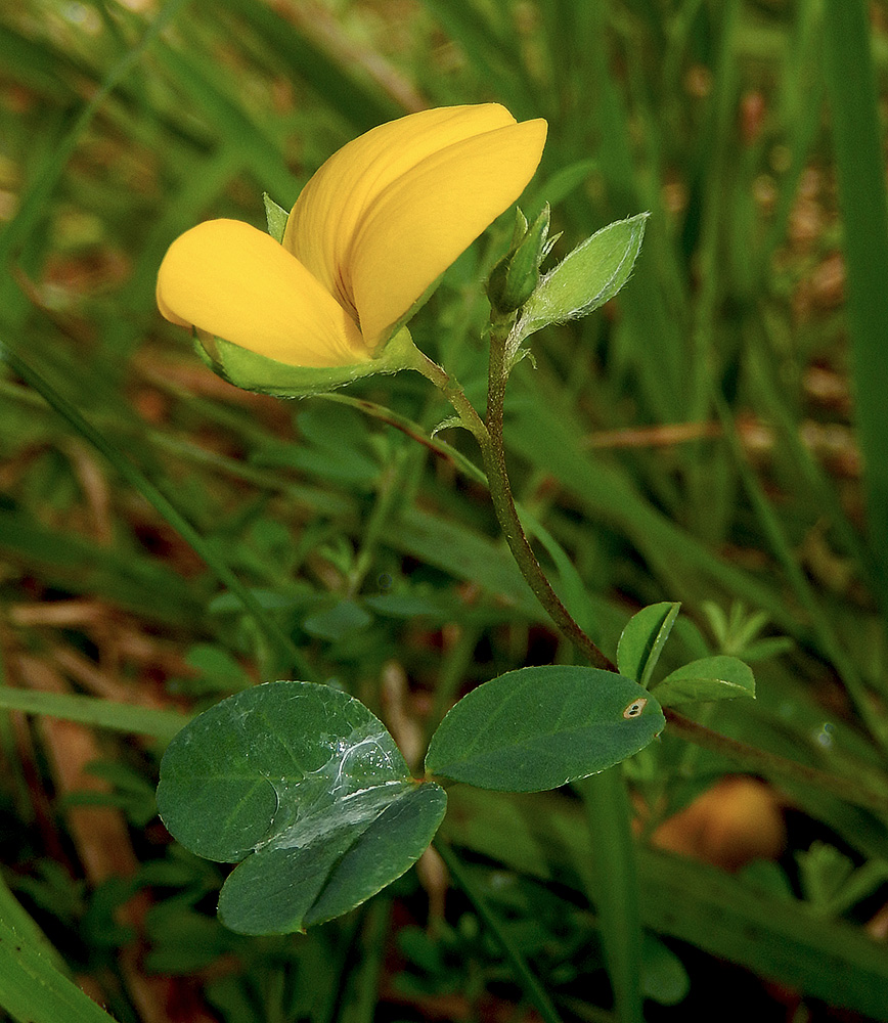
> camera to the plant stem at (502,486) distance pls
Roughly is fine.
approx. 3 in
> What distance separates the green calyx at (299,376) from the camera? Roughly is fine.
approx. 3 in
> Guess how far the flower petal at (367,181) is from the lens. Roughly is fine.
approx. 3 in
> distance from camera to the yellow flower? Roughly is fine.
approx. 3 in
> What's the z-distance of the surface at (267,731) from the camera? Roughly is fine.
approx. 3 in
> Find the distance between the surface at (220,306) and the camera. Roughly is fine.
approx. 3 in
